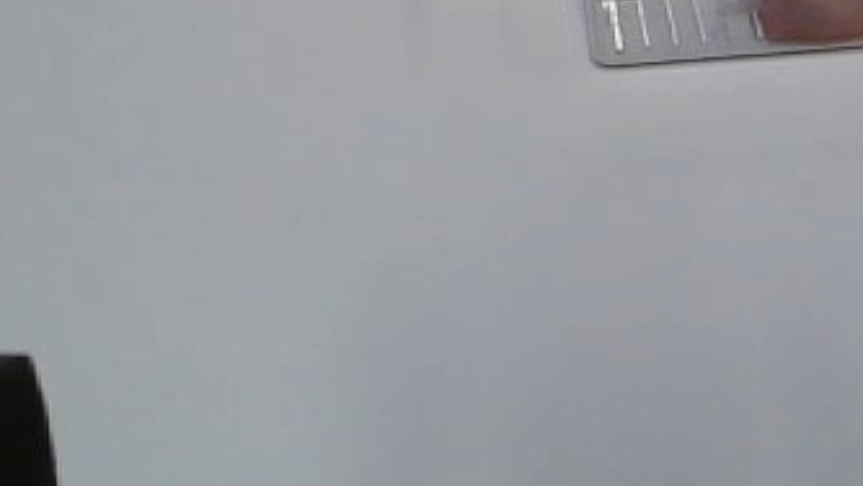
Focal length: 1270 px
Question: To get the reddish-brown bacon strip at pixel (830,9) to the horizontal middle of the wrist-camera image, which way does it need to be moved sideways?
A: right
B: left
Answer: B

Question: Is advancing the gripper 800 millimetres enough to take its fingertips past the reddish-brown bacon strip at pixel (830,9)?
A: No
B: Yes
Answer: B

